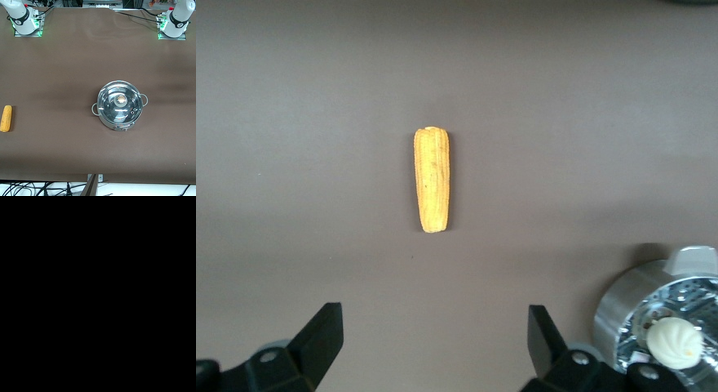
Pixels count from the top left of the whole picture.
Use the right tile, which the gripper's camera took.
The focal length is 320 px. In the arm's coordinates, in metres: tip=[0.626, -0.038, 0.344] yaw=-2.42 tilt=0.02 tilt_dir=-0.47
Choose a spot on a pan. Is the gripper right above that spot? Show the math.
Pan: at (627, 315)
Where the gripper would land: (451, 213)
Error right in the image ≈ 0.254 m
Error up in the image ≈ -0.142 m
Image right, in the arm's axes = (cos(yaw), sin(yaw)) = (cos(-2.42), sin(-2.42)) = (-0.751, -0.661)
Image up, in the arm's axes = (-sin(yaw), cos(yaw)) = (0.661, -0.751)
Move = error right · image right + error up · image up = 0.254 · (-0.751, -0.661) + (-0.142) · (0.661, -0.751) = (-0.285, -0.061) m
New position = tip + move = (0.626, -0.038) + (-0.285, -0.061) = (0.341, -0.099) m
Distance to move = √((-0.285)² + (-0.061)²) = 0.291 m
Lined up (within 0.02 m)? 0.291 ≥ 0.02, so no
